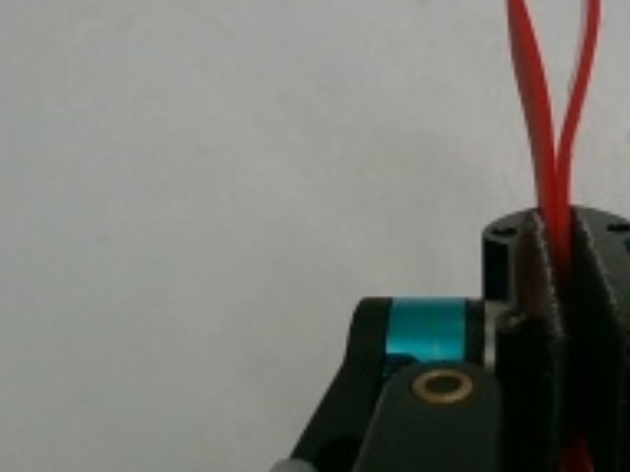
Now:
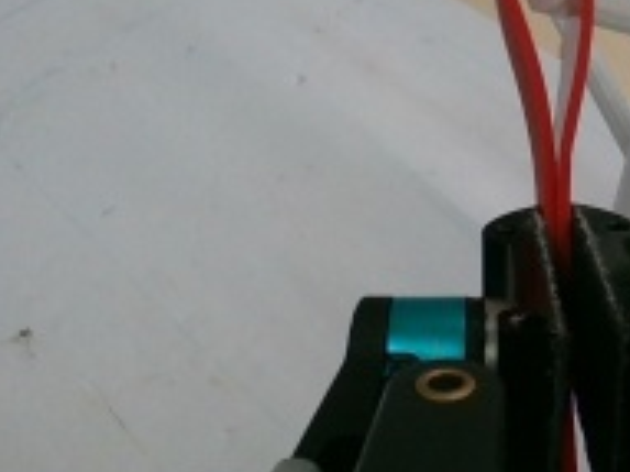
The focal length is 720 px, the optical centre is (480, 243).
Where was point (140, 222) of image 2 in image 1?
out of view
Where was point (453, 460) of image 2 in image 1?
on the gripper
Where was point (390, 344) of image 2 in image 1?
on the gripper
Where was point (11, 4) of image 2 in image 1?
out of view
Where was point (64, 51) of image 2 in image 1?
out of view
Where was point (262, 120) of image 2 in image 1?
out of view
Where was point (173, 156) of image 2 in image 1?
out of view
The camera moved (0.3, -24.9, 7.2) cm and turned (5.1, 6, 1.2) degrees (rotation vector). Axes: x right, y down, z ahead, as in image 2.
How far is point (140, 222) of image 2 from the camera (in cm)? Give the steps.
Same point in image 1: out of view, so can't triangulate
Depth ≈ 28.3 cm
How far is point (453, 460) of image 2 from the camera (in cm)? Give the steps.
Same point in image 1: it moves with the camera, so can't triangulate
Depth ≈ 6.1 cm
